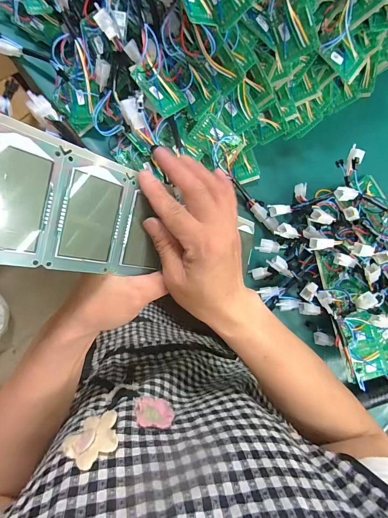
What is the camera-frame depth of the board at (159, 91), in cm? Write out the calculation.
Edges: (140, 64), (177, 113)
Physical size parallel to the image plane ≈ 8.5 cm
Size in pixels = √((177 − 140)² + (113 − 64)²) = 61 px
Focal length ≈ 290 px
Depth = focal length × physical size ÷ size in pixels = 290 × 8.5 ÷ 61 = 40.4 cm
